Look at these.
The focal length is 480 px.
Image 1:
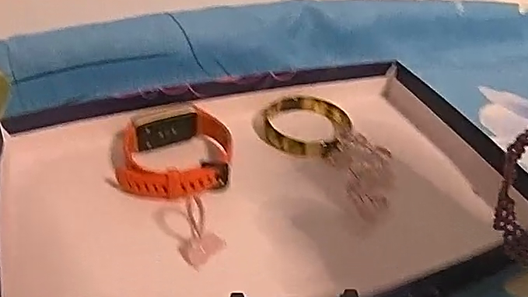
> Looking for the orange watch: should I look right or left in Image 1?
left
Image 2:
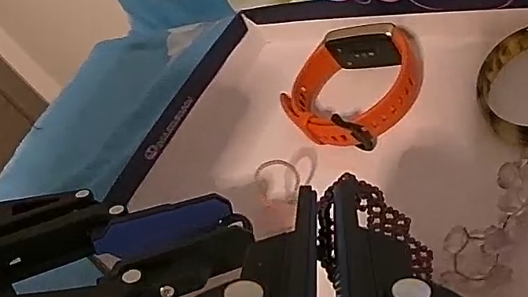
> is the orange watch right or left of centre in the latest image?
right
